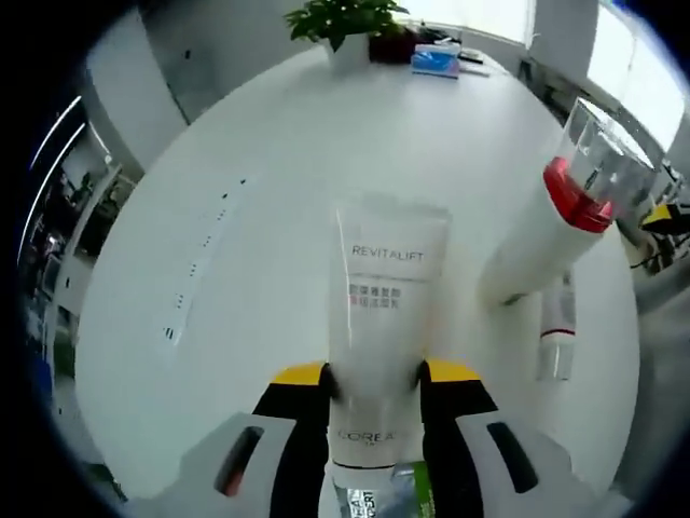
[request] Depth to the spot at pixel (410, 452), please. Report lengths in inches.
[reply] 5.1 inches
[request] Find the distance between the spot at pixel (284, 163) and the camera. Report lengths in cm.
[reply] 28.8 centimeters
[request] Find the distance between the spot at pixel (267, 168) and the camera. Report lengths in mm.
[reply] 287 millimeters
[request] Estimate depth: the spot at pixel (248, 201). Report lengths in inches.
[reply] 10.2 inches
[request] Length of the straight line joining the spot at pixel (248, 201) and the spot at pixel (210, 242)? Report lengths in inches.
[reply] 2.9 inches
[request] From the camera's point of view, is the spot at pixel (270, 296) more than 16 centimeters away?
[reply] Yes
